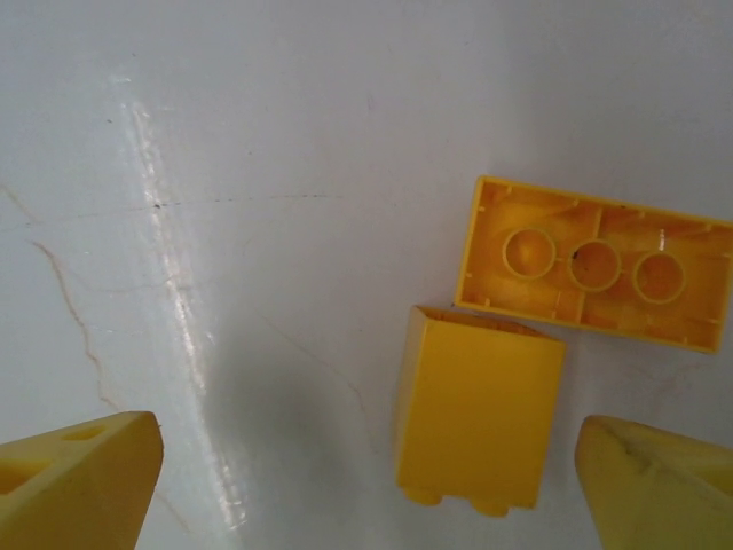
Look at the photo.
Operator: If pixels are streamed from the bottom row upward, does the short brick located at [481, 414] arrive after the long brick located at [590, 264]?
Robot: No.
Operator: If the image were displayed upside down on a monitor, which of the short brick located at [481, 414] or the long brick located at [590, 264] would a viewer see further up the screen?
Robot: The short brick.
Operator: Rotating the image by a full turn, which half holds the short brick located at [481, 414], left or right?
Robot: Right.
